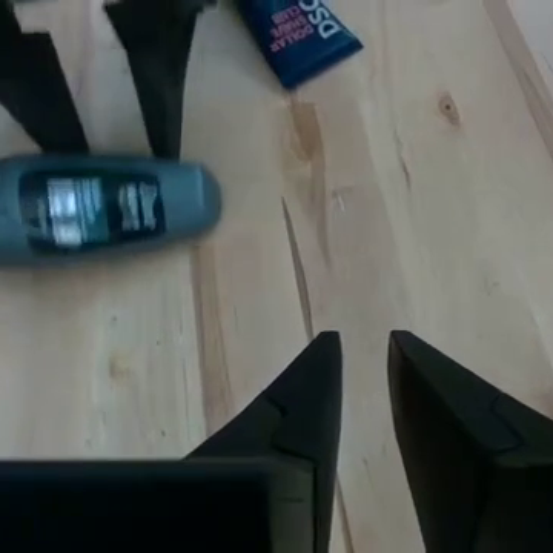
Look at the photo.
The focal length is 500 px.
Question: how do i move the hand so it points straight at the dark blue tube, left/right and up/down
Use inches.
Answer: left: 0.8 inches; up: 3.0 inches

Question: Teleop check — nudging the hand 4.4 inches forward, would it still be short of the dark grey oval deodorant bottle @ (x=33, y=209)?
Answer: no

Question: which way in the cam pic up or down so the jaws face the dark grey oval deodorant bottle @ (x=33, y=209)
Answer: up

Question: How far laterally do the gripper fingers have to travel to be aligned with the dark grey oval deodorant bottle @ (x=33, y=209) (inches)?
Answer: left: 4.6 inches

